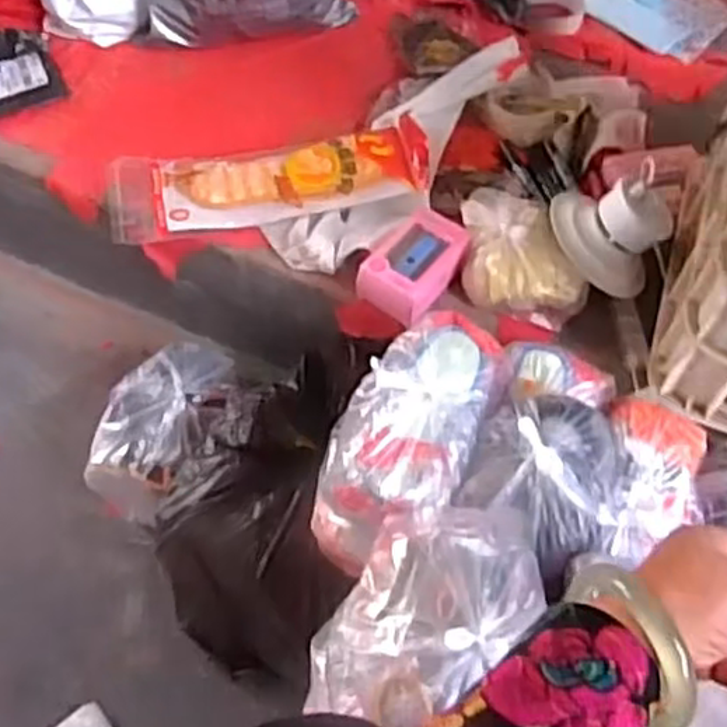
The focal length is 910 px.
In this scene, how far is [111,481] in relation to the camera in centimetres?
90.7

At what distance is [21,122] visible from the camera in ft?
3.32

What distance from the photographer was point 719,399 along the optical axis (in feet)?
2.65

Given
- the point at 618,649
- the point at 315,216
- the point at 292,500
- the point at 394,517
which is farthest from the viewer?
the point at 315,216

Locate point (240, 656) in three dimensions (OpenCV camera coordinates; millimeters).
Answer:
(-108, 256, 851)

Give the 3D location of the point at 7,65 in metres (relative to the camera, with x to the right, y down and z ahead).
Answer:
(-0.413, -0.349, 1.054)

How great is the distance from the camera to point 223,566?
814 millimetres

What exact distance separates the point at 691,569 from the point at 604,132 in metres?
0.72

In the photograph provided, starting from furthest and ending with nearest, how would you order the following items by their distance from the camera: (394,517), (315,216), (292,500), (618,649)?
(315,216), (292,500), (394,517), (618,649)

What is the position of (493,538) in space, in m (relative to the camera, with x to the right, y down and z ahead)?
(0.094, 0.123, 0.665)

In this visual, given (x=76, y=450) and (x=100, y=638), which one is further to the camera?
(x=76, y=450)

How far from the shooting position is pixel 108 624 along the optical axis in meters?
0.91

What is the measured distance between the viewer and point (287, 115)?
1071 mm

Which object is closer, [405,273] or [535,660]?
[535,660]

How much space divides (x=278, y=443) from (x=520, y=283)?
271 mm

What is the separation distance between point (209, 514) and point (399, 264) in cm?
28.7

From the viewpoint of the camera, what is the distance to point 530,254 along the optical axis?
0.87m

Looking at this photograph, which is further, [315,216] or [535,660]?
[315,216]

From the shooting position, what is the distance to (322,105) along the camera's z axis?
3.556ft

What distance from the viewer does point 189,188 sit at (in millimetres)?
953

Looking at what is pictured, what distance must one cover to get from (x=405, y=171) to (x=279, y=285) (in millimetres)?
183

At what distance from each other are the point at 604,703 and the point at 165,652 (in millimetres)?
599

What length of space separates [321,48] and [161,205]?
0.34 m
